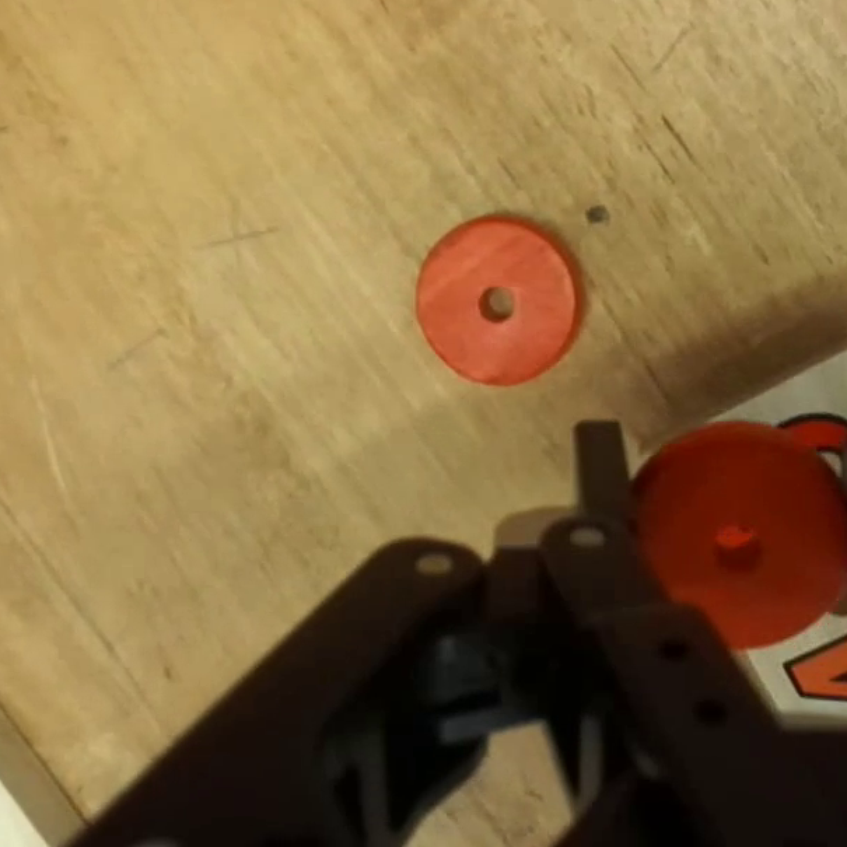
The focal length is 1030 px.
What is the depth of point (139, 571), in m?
0.26
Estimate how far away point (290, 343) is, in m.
0.24
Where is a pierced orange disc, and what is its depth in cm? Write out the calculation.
Position in the image: (500, 305)
Endpoints: (439, 241), (557, 359)
Span in the image = sqrt((557 - 439)^2 + (359 - 241)^2) = 167 px
Physical span: about 3.6 cm
Depth = focal length * physical span / span in the image = 1030 * 3.6 / 167 = 22.2 cm
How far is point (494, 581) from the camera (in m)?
0.12
